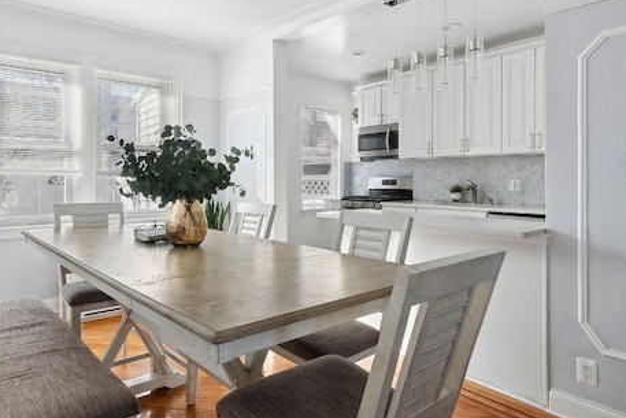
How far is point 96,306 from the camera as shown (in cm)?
226

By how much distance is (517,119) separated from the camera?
4080mm

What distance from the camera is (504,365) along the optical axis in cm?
242

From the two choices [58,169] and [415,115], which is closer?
[58,169]

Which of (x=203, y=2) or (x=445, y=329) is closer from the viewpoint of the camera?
(x=445, y=329)

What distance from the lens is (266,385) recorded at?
4.06 feet

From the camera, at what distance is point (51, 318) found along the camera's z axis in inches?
67.3

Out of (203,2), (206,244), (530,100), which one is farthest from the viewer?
(530,100)

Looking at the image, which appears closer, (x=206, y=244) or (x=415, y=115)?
(x=206, y=244)

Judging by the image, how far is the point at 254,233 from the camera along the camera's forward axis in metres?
2.64

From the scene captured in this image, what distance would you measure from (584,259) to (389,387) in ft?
5.46

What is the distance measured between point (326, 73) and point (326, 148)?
3.27 feet

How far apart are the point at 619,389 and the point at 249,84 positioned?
3543mm

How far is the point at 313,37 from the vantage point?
13.1 feet

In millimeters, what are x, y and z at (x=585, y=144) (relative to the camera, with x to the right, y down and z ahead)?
(1278, -306, 2102)

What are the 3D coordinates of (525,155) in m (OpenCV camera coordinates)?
(2.06, -0.53, 4.33)

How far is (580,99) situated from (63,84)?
369 centimetres

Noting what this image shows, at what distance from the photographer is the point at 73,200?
365 centimetres

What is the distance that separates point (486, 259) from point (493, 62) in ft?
12.5

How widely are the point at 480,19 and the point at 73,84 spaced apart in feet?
11.5

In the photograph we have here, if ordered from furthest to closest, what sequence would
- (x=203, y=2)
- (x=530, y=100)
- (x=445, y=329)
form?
(x=530, y=100)
(x=203, y=2)
(x=445, y=329)

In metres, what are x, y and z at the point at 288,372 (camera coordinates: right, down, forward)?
(-0.07, 0.48, 1.31)

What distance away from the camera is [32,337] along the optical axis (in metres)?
1.50
